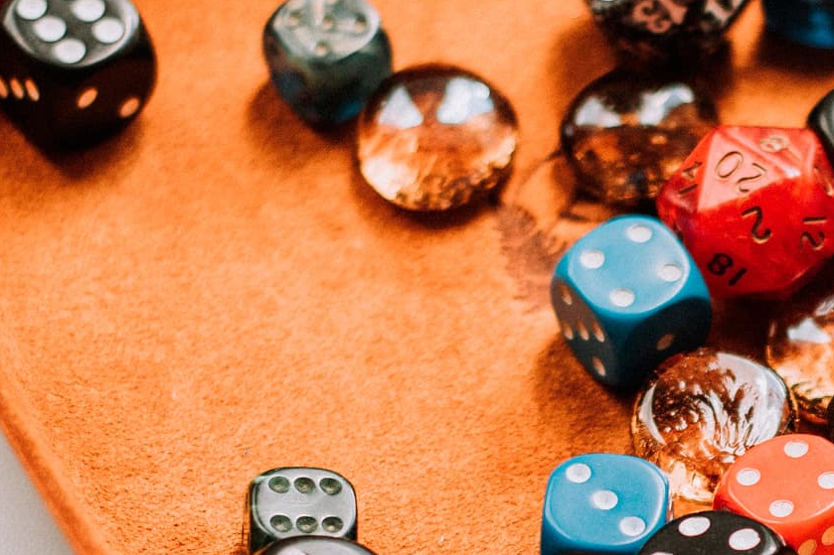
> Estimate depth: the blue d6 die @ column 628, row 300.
Around 13.4 inches.
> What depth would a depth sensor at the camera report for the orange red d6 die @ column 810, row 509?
Around 13.0 inches.
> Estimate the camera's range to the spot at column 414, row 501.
Around 13.7 inches.
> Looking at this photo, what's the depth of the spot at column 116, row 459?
Around 13.6 inches.
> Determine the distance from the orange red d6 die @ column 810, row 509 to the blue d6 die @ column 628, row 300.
Around 1.3 inches.
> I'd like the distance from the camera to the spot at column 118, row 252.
Around 14.2 inches.
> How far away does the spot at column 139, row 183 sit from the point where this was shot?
Around 14.4 inches.
